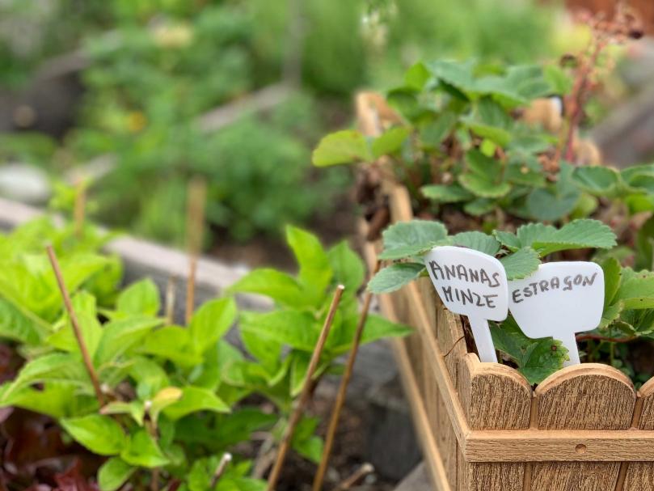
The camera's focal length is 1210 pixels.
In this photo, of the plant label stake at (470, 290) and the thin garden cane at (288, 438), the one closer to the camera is the plant label stake.
